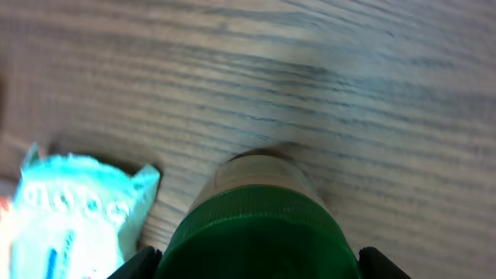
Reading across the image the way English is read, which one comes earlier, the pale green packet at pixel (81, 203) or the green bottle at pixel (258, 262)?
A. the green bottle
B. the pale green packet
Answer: B
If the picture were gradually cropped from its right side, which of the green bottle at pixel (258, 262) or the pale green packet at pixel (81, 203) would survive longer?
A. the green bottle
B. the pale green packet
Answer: B
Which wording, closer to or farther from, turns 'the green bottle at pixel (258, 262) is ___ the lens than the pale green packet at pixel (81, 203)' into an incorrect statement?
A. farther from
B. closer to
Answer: A
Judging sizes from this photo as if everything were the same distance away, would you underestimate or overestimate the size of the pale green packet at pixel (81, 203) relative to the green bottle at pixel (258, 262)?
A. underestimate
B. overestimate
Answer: A
